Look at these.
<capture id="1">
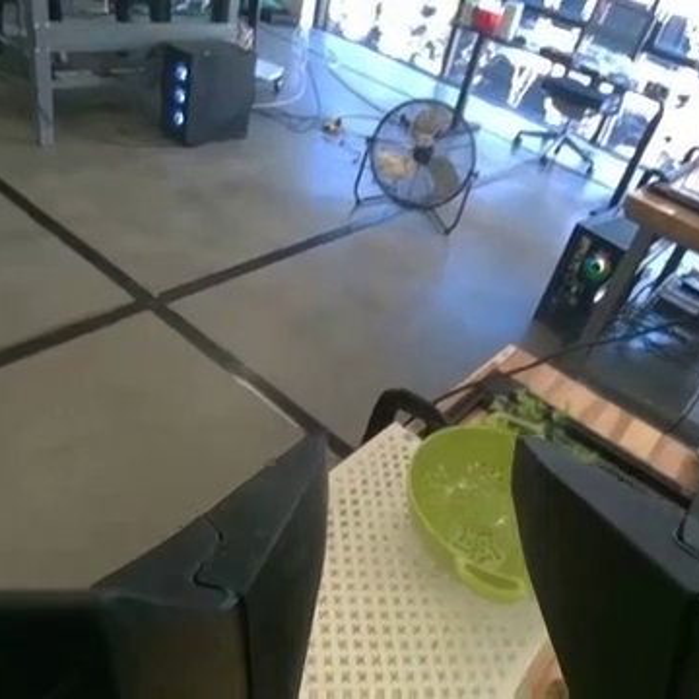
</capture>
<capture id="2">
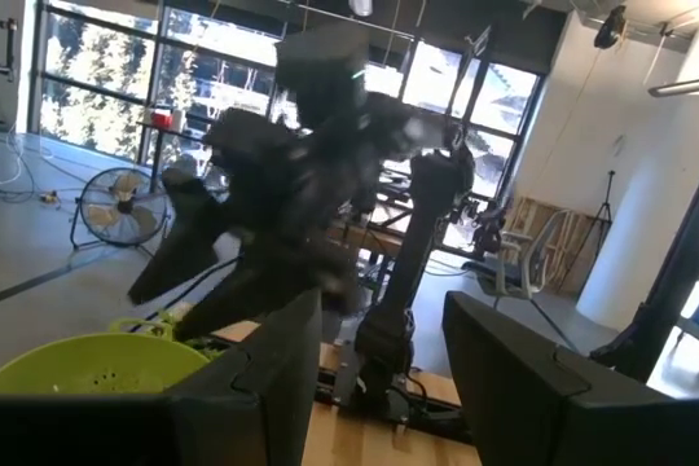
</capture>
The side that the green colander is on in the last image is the left.
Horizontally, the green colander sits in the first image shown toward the right.
